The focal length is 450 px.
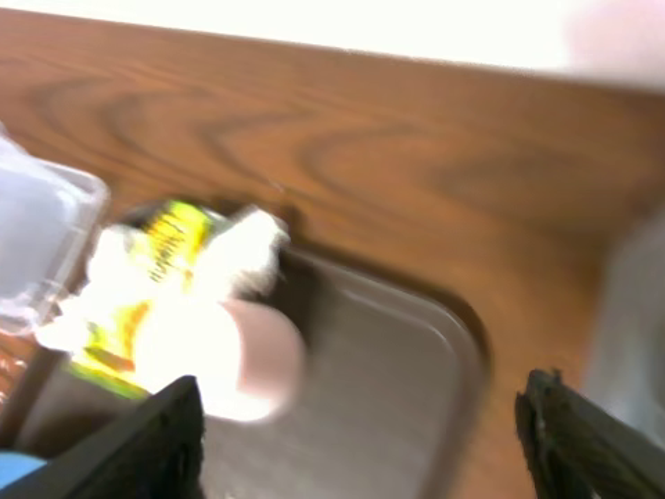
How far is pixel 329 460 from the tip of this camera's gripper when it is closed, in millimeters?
206

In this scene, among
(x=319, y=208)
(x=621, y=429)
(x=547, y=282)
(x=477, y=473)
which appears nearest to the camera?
(x=621, y=429)

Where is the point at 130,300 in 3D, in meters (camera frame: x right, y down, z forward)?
(-0.134, 0.034, 0.305)

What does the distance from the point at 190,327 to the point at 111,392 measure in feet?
0.45

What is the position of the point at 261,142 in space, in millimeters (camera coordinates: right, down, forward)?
(-57, -87, 368)

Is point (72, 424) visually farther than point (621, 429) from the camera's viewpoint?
Yes

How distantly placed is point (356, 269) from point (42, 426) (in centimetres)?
25.1

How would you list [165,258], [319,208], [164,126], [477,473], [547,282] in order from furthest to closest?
[164,126] > [319,208] > [165,258] > [547,282] > [477,473]

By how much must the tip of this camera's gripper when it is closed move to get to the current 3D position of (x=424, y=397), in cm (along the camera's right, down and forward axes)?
(5.3, 5.7, 18.0)

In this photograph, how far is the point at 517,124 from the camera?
1.057 feet

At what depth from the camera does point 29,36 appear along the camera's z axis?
1.571 ft

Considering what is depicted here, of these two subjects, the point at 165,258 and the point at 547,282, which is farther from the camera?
the point at 165,258

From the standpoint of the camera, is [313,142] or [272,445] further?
[313,142]

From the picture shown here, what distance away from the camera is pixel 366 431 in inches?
10.92

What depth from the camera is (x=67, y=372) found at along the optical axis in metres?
0.34

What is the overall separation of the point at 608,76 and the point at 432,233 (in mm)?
174

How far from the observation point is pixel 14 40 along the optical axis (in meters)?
0.48

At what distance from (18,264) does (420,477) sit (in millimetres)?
345

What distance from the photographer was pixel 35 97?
446mm

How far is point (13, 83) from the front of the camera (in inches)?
18.10

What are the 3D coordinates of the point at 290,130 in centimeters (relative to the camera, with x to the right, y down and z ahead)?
(-3.4, -9.6, 36.5)

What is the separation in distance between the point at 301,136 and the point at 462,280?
17.0 centimetres

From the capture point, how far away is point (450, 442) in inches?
10.40

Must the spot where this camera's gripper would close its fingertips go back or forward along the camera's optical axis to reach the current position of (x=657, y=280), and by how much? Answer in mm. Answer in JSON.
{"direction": "forward", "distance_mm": 107}

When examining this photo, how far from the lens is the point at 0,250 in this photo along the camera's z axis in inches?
14.84

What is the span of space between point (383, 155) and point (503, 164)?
0.288ft

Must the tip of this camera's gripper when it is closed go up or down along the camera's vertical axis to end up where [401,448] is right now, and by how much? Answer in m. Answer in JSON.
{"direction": "down", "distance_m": 0.086}
